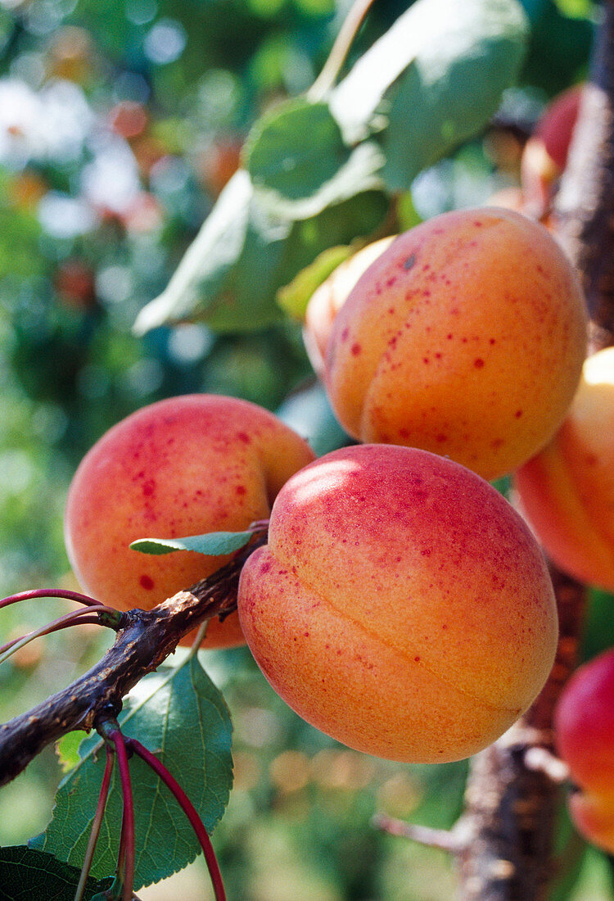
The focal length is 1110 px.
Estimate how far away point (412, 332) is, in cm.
17.7
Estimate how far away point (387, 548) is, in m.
0.150
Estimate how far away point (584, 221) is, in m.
0.238
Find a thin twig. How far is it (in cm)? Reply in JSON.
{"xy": [422, 834], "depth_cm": 24.3}
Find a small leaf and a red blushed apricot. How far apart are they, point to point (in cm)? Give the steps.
Small leaf: at (160, 818), depth ≈ 16.3 cm
Red blushed apricot: at (400, 604), depth ≈ 14.7 cm
Offset in the image plane ≈ 4.8 cm
Depth offset = 16.3 - 14.7 = 1.6 cm
Distance = sqrt(offset in the image plane^2 + depth offset^2) = sqrt(4.8^2 + 1.6^2) = 5.1 cm
